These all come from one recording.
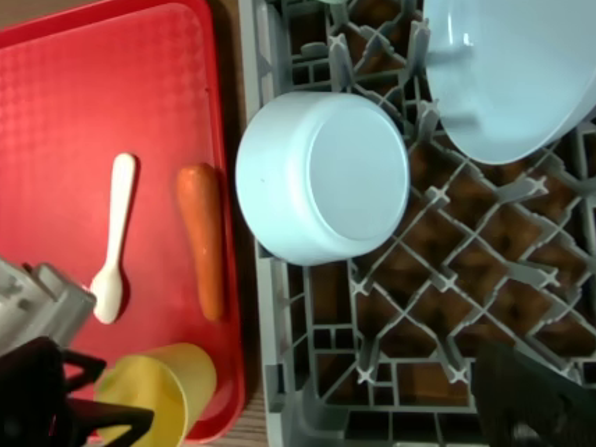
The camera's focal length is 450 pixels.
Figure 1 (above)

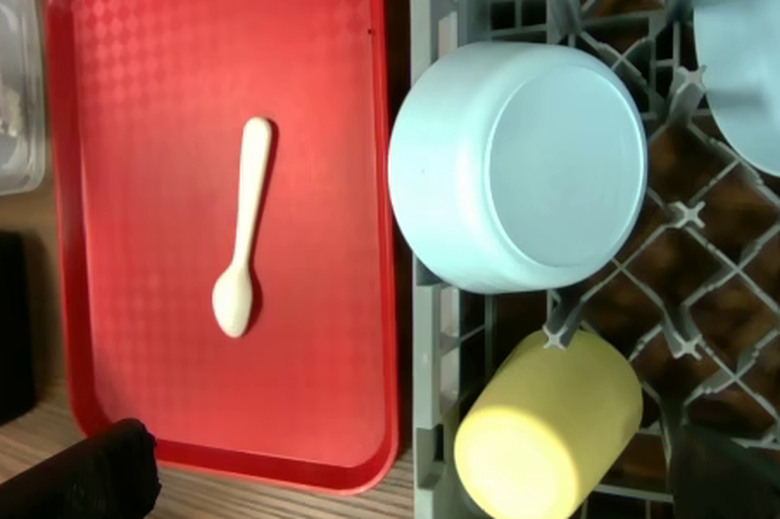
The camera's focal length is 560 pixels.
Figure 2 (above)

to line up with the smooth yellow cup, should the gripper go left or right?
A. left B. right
B.
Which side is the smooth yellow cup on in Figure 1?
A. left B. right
A.
